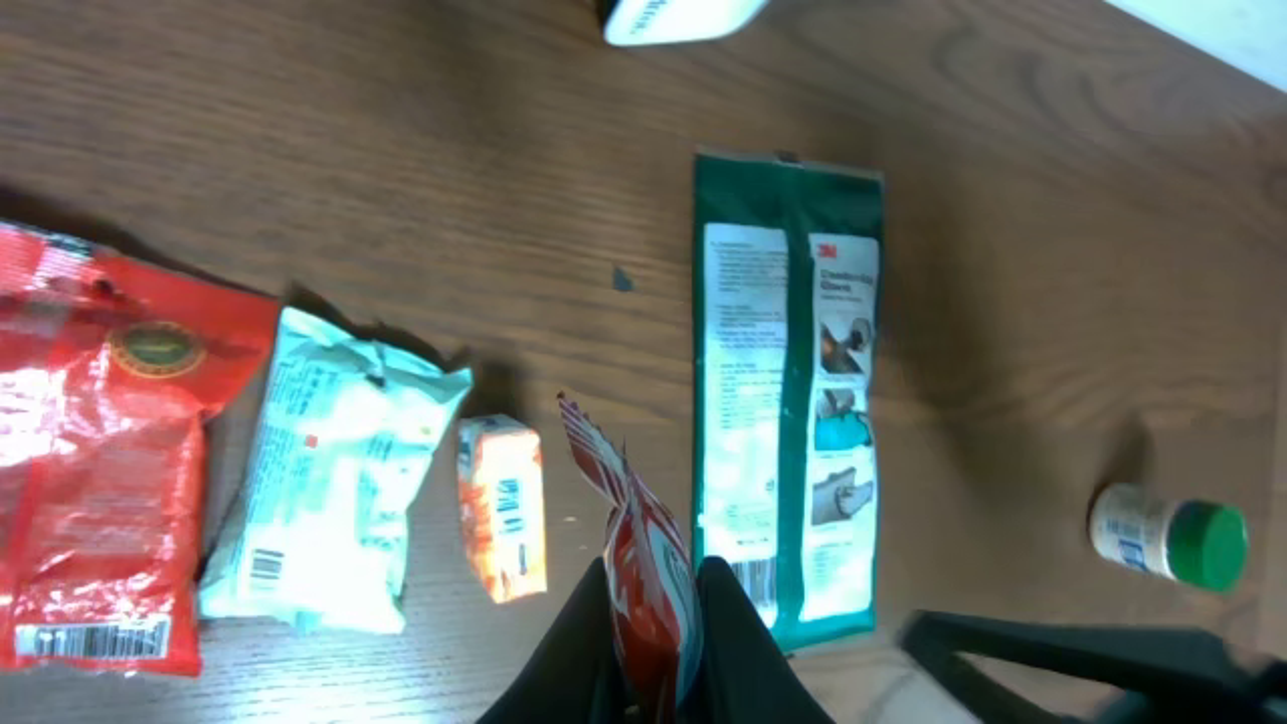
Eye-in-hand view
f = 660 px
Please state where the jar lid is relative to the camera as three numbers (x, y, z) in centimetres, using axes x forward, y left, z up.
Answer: (48.9, -42.6, -12.3)
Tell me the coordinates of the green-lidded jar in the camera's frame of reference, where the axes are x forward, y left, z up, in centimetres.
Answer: (50.3, -41.0, -13.8)
